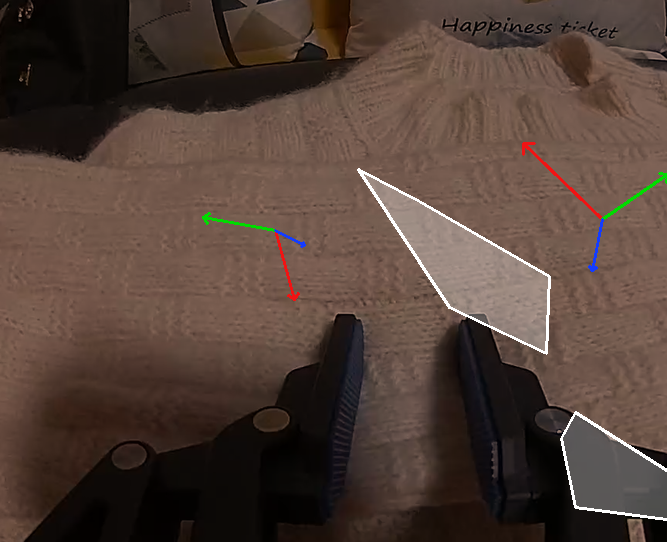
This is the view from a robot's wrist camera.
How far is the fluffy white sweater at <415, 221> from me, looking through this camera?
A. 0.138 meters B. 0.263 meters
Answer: A
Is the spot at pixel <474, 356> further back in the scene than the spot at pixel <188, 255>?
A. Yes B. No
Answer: B
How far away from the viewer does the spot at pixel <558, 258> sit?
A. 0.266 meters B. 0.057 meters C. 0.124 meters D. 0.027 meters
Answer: C
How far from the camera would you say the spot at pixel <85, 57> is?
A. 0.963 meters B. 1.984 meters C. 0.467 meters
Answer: C
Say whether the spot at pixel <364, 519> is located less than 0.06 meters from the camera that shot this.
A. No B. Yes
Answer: A
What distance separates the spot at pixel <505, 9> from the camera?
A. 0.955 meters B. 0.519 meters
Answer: B
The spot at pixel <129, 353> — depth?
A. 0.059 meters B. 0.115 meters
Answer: B
